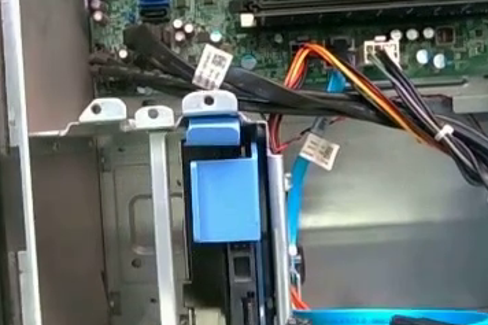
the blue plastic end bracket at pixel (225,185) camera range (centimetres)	17.3
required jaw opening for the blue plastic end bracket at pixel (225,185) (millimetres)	21
